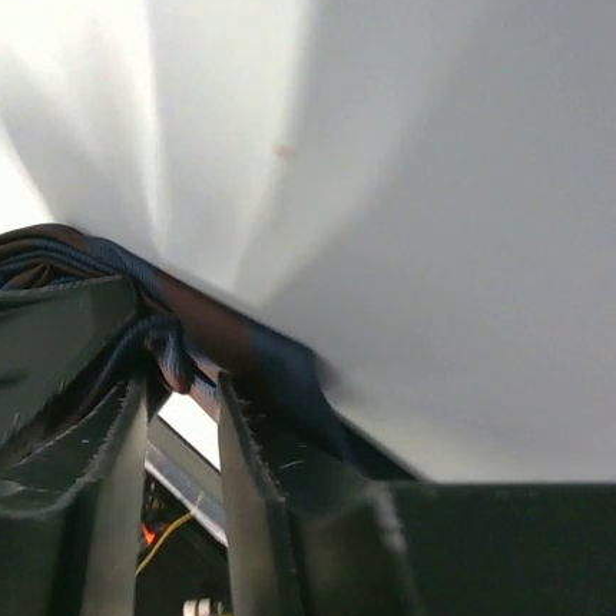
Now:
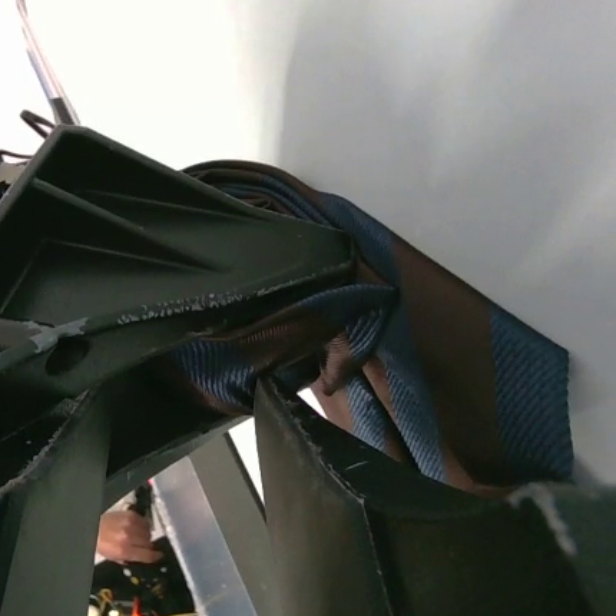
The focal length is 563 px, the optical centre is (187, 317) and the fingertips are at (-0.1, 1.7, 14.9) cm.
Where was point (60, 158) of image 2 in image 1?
out of view
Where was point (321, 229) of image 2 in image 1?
[98, 286]
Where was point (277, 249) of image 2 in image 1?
[63, 329]
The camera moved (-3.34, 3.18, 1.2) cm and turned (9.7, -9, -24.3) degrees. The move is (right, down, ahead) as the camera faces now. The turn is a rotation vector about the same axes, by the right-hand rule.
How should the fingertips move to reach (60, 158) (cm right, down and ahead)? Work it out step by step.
In image 1: out of view, so can't triangulate
Depth ≈ 13.1 cm
Right of the camera = (x - centre x) * depth / focal length = (60 - 187) * 13.1 / 563 = -3.0 cm
Down from the camera = (y - centre y) * depth / focal length = (158 - 317) * 13.1 / 563 = -3.7 cm
Offset = (right, down, depth) - fingertips = (-3.0, -3.7, 13.1) - (-0.1, 1.7, 14.9) = (-2.9, -5.4, -1.8) cm
Between the fingers? no
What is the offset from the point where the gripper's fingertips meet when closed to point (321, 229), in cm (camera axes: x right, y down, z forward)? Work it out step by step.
In image 1: (98, 286)
Lens distortion: small
With the camera's turn undone = (98, 286) rotated by (-9.7, 9, 24.3) degrees = (185, 364)
Parallax in x = 185 - 321 = -136 px
Pixels from centre = 185 - 187 = -2 px
Depth = (focal length * move right - pixels from centre * move ahead) / parallax = (563 * (-3.34) - (-2) * 1.2) / (-136) = (-1880.42 - (-2.4)) / (-136) = -1878.02 / (-136) = 13.8 cm
Right of the camera = (x - centre x) * depth / focal length = (321 - 187) * 13.8 / 563 = 3.3 cm
Down from the camera = (y - centre y) * depth / focal length = (229 - 317) * 13.8 / 563 = -2.2 cm
Offset = (right, down, depth) - fingertips = (3.3, -2.2, 13.8) - (-0.1, 1.7, 14.9) = (3.4, -3.9, -1.1) cm
Between the fingers? no
